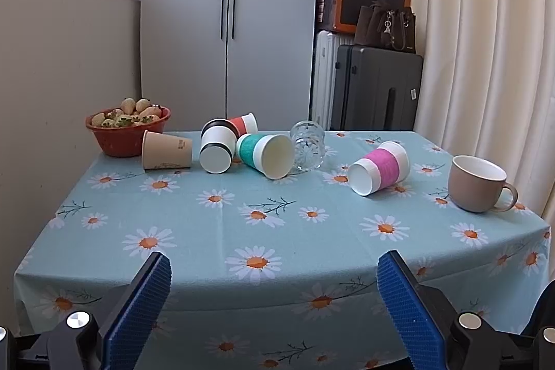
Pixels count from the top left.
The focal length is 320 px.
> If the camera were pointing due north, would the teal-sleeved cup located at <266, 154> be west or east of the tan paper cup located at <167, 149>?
east
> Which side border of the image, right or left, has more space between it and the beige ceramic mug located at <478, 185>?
left
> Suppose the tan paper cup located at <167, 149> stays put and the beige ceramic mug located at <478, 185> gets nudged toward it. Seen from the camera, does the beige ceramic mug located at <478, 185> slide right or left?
left
